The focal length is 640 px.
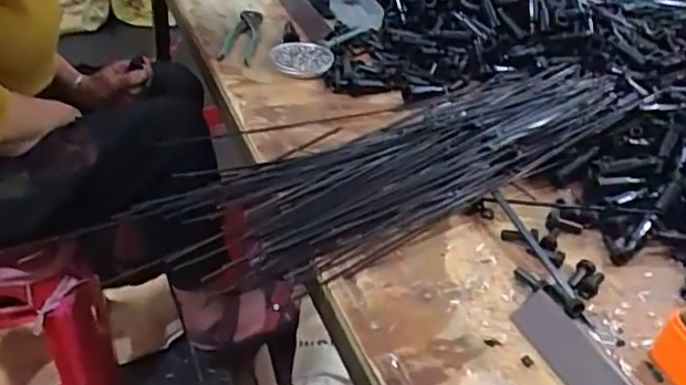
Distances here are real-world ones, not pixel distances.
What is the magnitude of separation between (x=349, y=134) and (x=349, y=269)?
238mm

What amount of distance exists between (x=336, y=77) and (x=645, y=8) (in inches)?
24.27

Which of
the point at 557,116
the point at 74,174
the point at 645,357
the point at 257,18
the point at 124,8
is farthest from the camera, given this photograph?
the point at 124,8

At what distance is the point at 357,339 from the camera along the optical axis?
1.790 ft

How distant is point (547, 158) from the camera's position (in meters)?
0.739

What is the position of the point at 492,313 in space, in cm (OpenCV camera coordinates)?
(13.6, 11.0, 58.6)

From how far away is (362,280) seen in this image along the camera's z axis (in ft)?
1.956

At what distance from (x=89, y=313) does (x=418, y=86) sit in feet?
2.544

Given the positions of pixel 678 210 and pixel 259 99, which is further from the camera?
pixel 259 99

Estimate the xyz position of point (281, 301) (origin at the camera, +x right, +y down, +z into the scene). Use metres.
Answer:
(-0.109, 0.193, 1.141)

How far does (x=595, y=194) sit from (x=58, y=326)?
2.786 ft

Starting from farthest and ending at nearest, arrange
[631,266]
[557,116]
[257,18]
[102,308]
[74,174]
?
[102,308], [257,18], [74,174], [557,116], [631,266]

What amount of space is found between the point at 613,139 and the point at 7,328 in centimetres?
123.1

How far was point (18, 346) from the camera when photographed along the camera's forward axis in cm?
132.8

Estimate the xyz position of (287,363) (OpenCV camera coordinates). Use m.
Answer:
(-0.097, 0.296, 1.117)

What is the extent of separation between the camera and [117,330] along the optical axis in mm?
1410

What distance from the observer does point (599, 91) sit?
822 millimetres

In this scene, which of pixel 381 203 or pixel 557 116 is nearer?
pixel 381 203

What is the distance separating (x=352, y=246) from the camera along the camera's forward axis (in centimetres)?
62.0

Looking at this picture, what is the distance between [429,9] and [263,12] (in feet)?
0.857

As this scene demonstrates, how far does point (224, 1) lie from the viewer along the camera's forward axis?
105.4cm

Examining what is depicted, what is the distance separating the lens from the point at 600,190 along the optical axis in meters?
0.709

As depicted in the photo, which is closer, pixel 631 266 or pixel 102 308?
pixel 631 266
